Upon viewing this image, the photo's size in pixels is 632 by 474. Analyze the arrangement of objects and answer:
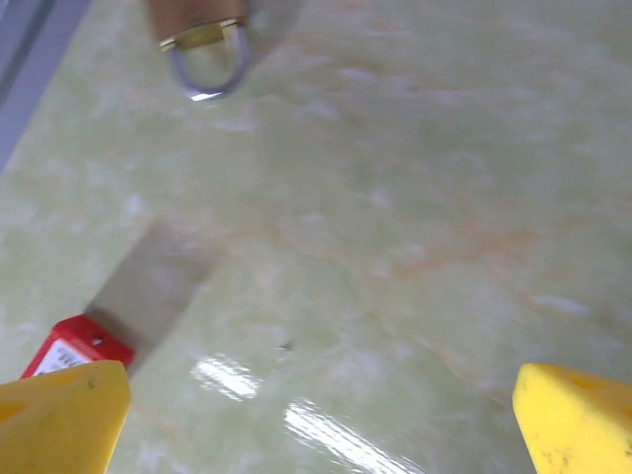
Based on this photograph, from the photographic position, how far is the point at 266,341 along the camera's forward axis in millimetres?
207

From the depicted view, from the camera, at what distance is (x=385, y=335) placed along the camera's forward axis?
0.669 feet

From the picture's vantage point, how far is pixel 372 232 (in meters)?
0.203

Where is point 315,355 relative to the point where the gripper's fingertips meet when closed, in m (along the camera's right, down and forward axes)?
(-0.001, 0.034, 0.111)

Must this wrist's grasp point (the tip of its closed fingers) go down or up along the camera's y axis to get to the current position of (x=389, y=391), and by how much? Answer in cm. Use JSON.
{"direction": "down", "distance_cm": 5.2}

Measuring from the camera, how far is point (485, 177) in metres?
0.200

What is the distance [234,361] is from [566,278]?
0.179m

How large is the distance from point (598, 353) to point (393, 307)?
0.108 metres

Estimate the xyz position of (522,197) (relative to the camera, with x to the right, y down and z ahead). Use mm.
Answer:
(107, -20, 199)

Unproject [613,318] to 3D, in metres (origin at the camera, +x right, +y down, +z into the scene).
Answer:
(0.153, 0.042, 0.198)

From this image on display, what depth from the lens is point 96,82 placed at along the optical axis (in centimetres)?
20.9

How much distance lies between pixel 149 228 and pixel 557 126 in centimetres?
22.1

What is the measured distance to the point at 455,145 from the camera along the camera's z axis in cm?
20.0

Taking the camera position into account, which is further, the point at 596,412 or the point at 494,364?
the point at 494,364

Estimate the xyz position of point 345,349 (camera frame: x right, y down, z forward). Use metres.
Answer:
(0.015, 0.059, 0.205)

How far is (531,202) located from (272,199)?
0.442 feet

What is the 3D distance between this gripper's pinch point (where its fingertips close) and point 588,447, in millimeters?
55

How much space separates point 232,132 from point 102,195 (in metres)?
0.079

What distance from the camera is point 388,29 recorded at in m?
0.201

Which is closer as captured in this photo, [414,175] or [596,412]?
[596,412]

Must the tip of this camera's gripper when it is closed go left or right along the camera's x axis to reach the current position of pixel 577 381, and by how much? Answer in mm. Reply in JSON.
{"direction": "right", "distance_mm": 53}

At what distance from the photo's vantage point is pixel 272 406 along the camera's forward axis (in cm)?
20.8

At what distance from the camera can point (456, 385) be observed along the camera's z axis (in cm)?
20.2

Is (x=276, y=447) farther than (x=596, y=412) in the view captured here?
Yes

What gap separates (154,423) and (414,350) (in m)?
0.147
